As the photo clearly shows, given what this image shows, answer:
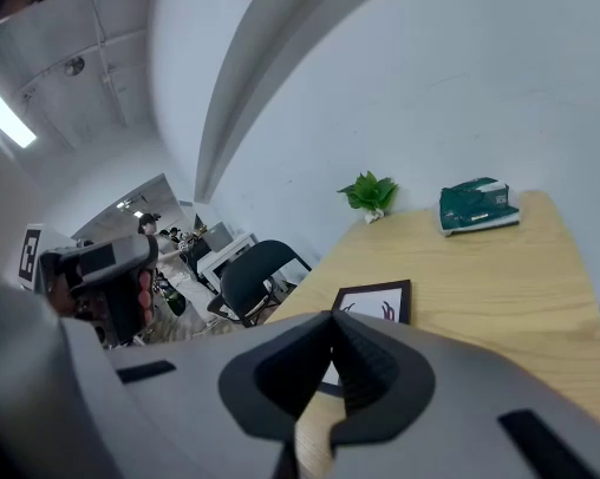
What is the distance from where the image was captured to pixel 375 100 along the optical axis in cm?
37.7

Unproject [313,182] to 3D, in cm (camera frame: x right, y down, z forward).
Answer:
(5.7, -25.6, 77.0)

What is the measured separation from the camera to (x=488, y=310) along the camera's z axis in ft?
0.505

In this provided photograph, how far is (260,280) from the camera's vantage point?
99.3 centimetres

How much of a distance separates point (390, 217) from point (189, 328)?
3.351 metres

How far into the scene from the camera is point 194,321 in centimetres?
273.8

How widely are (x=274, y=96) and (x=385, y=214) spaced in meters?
0.658

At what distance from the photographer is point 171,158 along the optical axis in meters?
2.426

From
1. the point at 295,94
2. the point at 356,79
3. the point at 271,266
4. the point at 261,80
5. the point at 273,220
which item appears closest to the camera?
the point at 356,79

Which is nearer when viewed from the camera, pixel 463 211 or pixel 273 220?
pixel 463 211

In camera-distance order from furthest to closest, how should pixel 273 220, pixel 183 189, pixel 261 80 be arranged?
1. pixel 183 189
2. pixel 273 220
3. pixel 261 80

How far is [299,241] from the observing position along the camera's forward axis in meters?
1.233

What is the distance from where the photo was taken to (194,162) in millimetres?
1415

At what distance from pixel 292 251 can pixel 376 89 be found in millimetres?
903

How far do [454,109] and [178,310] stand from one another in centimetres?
299.1

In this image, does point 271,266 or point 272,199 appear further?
point 272,199

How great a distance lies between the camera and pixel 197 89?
0.685 m

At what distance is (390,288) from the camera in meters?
0.301

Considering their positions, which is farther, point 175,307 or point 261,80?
point 175,307

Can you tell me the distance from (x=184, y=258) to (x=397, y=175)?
2605 millimetres

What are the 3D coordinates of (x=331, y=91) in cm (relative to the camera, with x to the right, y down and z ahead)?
(8.1, -46.4, 44.5)

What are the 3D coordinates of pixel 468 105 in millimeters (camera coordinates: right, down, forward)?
(366, -301, 223)

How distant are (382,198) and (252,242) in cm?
165.6
